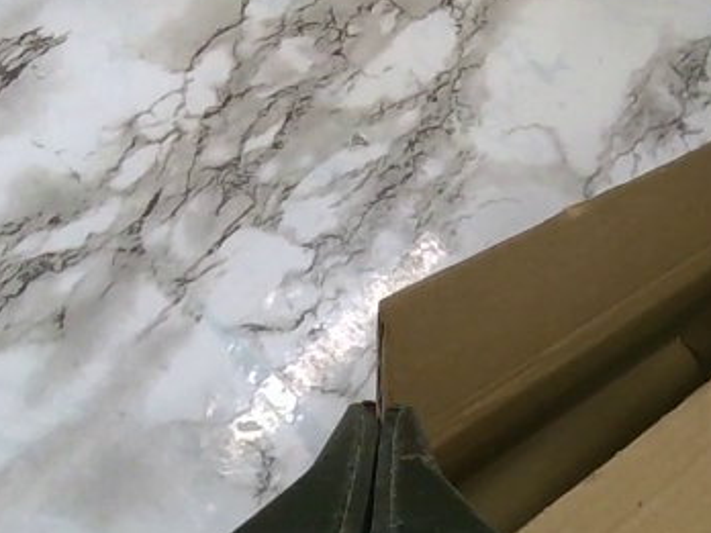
Given 9.8 inches, is point (603, 119) nearer the camera than that?
No
From where this photo was taken, how far away is point (21, 305) (inches)? Leave out the unit.
10.6
Let me know the depth of point (613, 52). In inches, please. Leave out the unit.
15.0
Between point (556, 64) and point (613, 52), how far is it (inches)? Leave out the unit.
1.4
